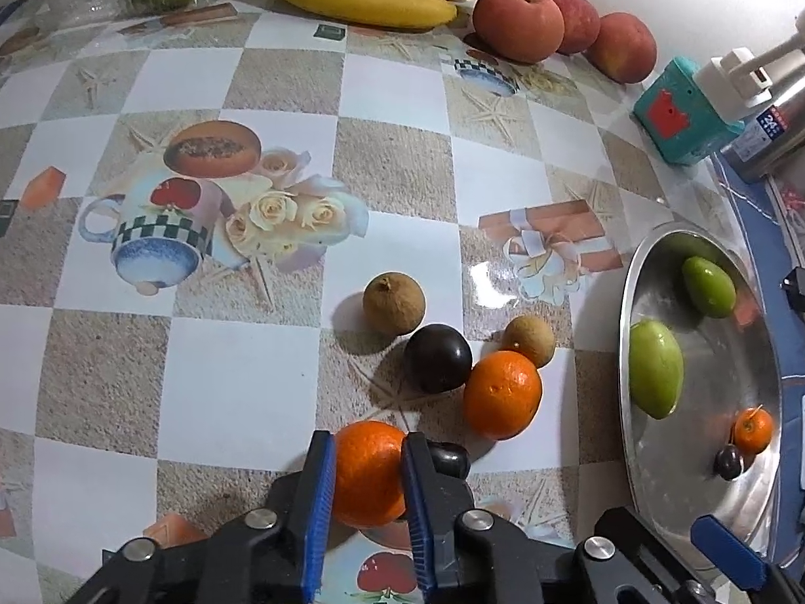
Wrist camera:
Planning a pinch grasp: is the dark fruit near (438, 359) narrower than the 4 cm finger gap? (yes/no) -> Yes.
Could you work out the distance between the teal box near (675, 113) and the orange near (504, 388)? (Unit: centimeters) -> Approximately 31.6 cm.
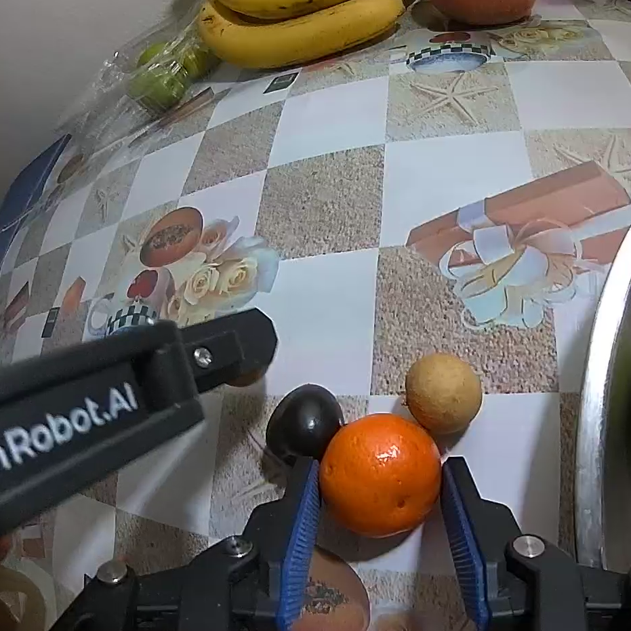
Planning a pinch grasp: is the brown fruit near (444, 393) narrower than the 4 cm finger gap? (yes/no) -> Yes.
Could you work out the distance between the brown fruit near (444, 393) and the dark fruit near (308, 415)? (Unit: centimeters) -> Approximately 4.3 cm.
